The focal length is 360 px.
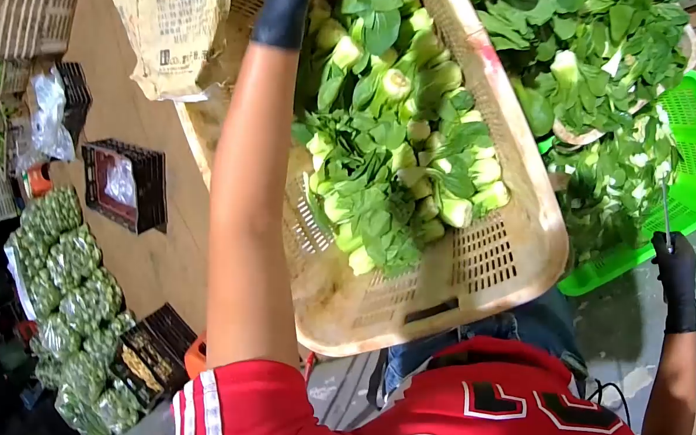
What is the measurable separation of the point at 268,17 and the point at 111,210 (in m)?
2.122

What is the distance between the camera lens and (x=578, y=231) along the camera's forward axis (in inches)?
37.25

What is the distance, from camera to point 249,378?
0.206 meters

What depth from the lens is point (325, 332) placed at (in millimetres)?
629

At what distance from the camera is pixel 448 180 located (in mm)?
727

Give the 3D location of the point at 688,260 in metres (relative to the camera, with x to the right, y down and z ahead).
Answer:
(0.455, 0.081, 0.324)

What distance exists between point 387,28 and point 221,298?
1.891 feet

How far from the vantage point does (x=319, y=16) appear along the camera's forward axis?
2.231ft

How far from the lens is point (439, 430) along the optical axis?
0.213 m

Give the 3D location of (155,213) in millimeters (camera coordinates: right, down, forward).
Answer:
(-1057, 11, 1765)

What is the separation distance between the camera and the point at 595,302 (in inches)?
35.50

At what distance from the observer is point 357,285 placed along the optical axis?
77.2 centimetres

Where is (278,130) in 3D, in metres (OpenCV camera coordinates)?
(-0.064, -0.077, 0.315)

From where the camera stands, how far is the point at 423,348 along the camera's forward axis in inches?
19.14
